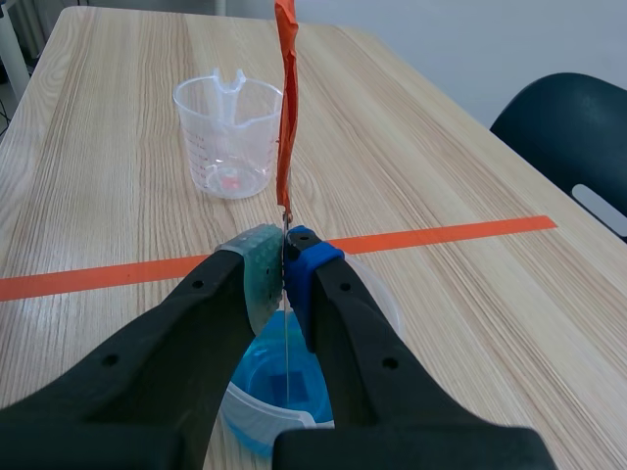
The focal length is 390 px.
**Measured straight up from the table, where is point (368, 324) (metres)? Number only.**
0.167

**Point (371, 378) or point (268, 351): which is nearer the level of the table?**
point (268, 351)

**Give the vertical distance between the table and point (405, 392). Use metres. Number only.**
0.173

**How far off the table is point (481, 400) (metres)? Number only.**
0.000

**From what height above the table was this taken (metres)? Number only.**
0.229

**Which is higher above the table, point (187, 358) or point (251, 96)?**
point (187, 358)

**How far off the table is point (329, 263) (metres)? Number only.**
0.157

